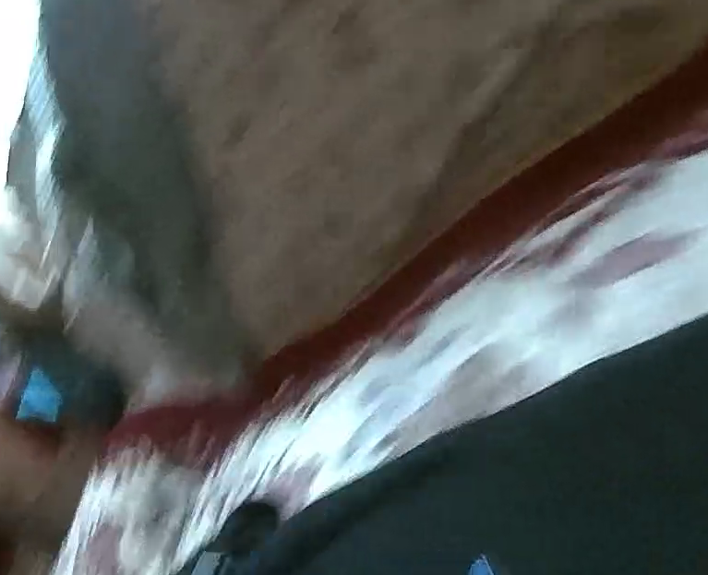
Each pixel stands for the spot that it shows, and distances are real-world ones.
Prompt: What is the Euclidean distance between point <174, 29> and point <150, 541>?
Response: 0.675 m

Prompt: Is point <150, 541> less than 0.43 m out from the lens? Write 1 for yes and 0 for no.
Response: 0

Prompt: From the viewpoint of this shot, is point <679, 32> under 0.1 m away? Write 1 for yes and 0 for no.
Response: 0

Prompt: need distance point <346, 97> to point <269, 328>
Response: 0.314 m

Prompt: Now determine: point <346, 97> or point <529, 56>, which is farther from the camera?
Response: point <346, 97>

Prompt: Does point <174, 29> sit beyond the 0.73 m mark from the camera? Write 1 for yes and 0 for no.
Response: 0

